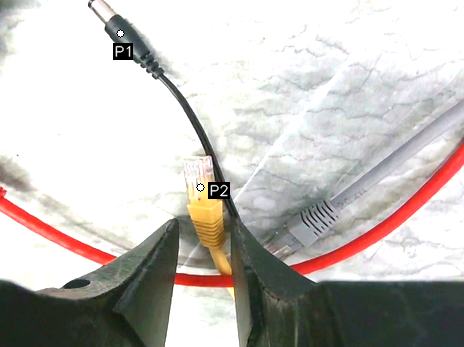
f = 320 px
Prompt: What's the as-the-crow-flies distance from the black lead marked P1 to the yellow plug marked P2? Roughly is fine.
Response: 7 cm

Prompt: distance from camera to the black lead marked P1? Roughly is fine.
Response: 11 cm

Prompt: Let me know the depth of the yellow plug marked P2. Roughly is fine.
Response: 13 cm

